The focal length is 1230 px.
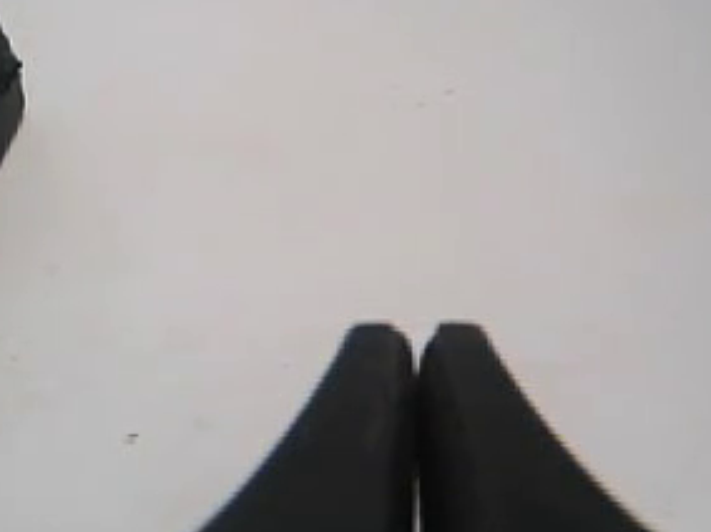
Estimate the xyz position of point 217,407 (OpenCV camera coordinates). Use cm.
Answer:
(-4.2, 4.3, 38.5)

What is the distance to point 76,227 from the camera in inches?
18.52

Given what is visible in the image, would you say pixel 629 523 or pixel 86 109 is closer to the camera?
pixel 629 523

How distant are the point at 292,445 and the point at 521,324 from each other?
30.5 cm

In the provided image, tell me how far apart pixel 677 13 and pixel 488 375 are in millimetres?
461

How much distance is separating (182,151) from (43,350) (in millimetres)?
115

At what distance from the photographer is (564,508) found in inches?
3.28

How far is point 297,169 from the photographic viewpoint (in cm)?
47.9

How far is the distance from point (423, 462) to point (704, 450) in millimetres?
261

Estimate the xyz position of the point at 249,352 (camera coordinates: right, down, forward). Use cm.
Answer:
(-3.4, 2.7, 40.2)

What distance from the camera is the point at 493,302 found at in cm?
40.4

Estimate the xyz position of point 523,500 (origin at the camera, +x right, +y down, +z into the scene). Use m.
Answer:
(0.011, 0.016, 0.085)

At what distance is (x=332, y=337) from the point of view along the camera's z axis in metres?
0.402

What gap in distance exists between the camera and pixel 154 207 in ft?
1.554

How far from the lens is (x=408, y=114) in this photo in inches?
19.64

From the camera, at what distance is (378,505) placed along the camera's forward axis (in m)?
0.085

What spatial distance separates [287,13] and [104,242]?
0.585ft

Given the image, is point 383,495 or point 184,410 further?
point 184,410

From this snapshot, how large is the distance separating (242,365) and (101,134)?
0.541 feet

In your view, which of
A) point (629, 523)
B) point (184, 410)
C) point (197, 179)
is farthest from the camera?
point (197, 179)

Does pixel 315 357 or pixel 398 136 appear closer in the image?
pixel 315 357

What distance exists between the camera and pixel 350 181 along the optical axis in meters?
0.467

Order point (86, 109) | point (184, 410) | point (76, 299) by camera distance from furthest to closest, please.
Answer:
point (86, 109)
point (76, 299)
point (184, 410)
